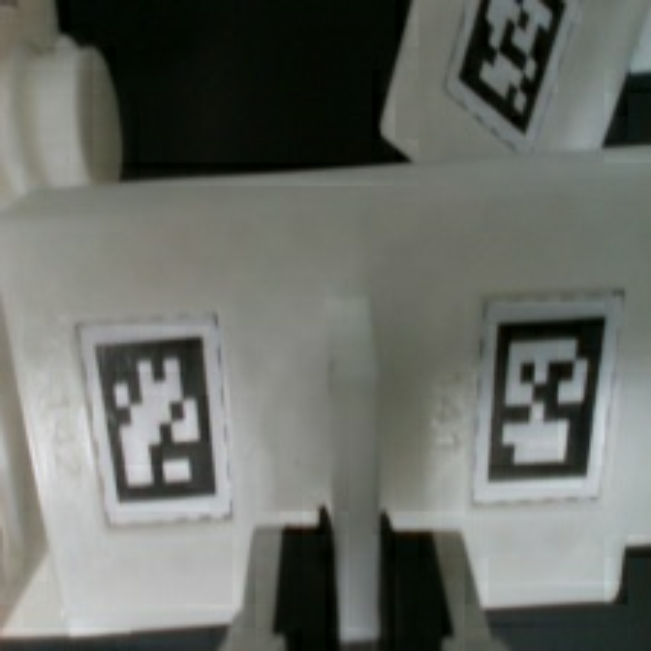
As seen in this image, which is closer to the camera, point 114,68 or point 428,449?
point 428,449

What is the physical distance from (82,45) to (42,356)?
59 mm

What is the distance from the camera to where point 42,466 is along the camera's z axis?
113 millimetres

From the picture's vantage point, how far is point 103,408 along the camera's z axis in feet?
0.361

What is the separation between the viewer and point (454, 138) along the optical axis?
0.404ft

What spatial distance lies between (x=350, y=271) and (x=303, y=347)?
15 millimetres

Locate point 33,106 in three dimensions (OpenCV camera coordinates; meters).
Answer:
(-0.066, -0.027, 0.103)

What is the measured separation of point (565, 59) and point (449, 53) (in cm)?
2.9

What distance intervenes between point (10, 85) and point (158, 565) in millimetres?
73

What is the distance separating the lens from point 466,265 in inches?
4.05

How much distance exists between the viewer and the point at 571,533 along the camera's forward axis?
0.386 ft

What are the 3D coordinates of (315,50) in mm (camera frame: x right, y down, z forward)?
(-4, -44, 133)

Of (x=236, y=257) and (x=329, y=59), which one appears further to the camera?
(x=329, y=59)

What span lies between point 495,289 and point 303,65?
0.217ft

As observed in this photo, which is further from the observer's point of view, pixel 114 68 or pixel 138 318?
pixel 114 68

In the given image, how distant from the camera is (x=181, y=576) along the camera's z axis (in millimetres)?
121

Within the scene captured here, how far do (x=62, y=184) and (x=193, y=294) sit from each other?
0.034 meters

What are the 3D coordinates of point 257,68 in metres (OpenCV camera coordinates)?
(-0.021, -0.042, 0.135)

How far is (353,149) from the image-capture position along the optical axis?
137mm

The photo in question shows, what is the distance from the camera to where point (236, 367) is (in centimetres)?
10.9

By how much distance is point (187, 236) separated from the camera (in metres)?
0.102
